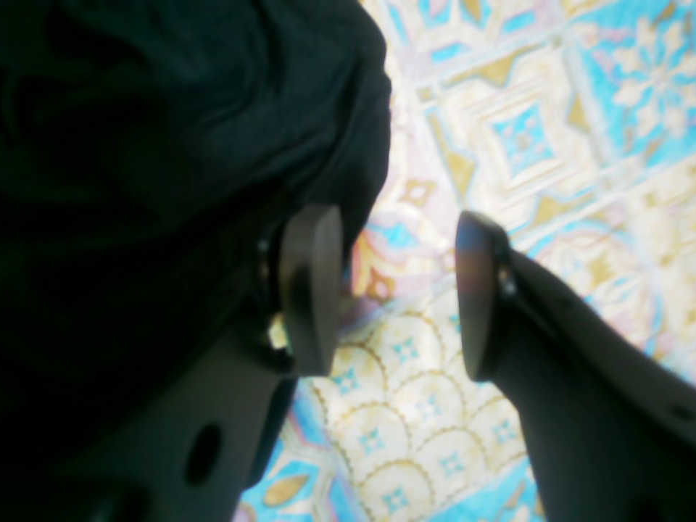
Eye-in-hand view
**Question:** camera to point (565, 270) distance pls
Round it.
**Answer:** About 18 cm.

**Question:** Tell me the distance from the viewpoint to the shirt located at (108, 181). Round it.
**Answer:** Depth: 15 cm.

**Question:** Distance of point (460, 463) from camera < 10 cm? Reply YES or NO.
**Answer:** NO

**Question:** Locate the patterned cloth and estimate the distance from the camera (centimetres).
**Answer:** (579, 181), 18 cm

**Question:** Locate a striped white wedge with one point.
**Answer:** There isn't a striped white wedge in this view.

